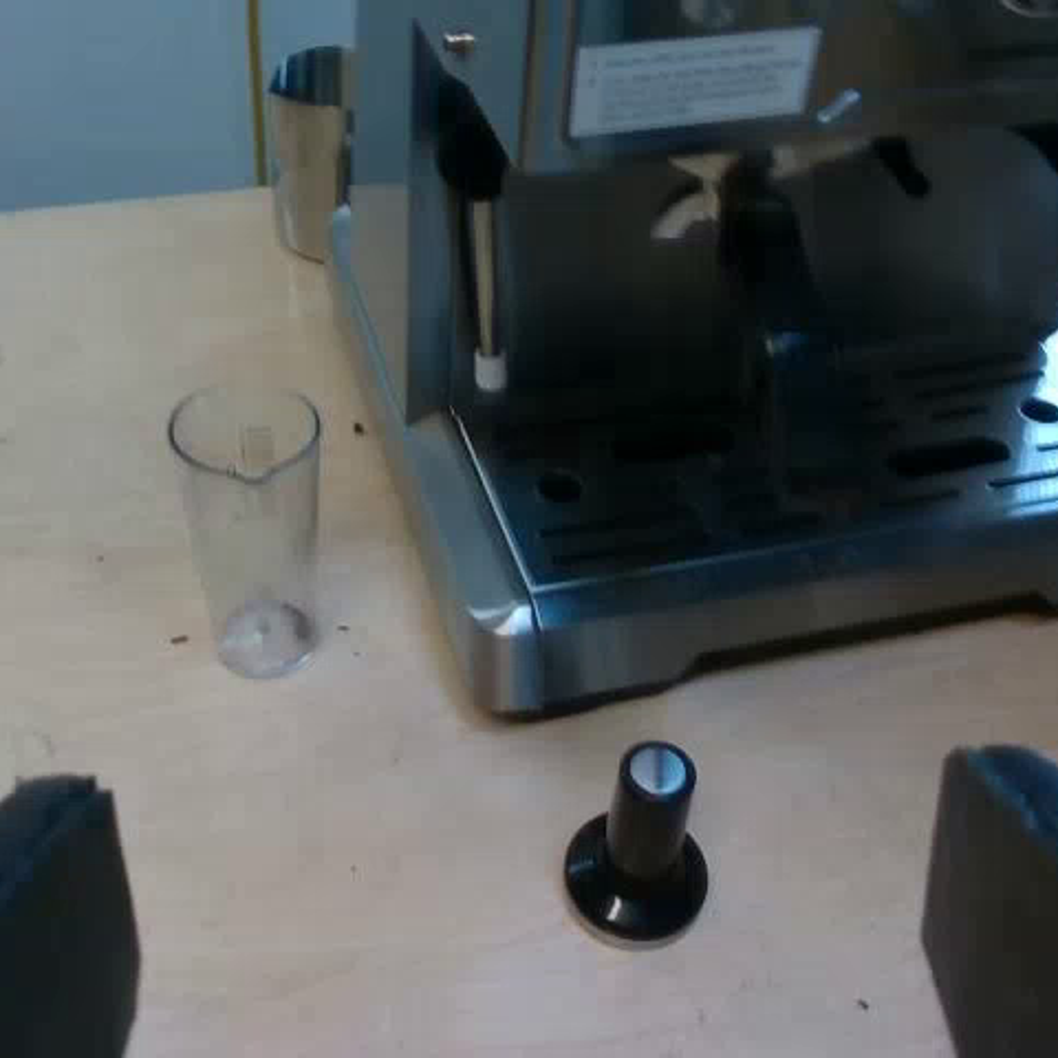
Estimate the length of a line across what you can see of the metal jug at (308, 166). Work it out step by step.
Actual span ≈ 10.6 cm
Edges: (308, 49), (308, 258)
Span in the image = 258 - 49 = 209 px
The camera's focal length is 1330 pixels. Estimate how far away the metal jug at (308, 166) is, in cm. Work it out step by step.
Distance = focal length × actual span / span in the image = 1330 × 10.6 / 209 = 67.5 cm
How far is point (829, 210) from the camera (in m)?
0.544
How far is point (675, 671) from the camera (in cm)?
51.3
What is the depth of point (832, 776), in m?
0.507
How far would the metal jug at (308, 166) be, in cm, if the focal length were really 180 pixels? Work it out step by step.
Distance = focal length × actual span / span in the image = 180 × 10.6 / 209 = 9.1 cm
